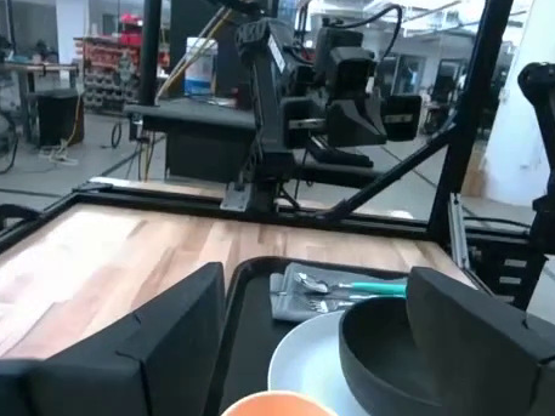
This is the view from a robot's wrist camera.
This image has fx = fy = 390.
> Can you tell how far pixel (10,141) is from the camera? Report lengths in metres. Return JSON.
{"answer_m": 3.364}
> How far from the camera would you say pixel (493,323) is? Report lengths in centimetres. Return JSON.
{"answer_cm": 6.9}
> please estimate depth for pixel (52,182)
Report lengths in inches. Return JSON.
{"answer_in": 115.2}
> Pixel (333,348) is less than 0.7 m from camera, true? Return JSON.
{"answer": true}
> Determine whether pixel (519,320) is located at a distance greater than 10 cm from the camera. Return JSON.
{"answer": false}
